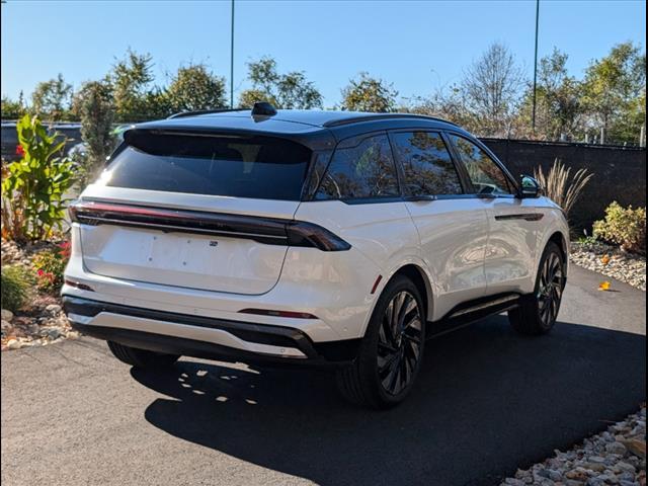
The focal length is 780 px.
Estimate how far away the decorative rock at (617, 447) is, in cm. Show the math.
Edges: (606, 446), (627, 450)
Physical size ~ 12.0 cm
Apparent size = sqrt((627 - 606)**2 + (450 - 446)**2) = 21 px
Depth = focal length * physical size / apparent size = 780 * 12.0 / 21 = 445.7 cm
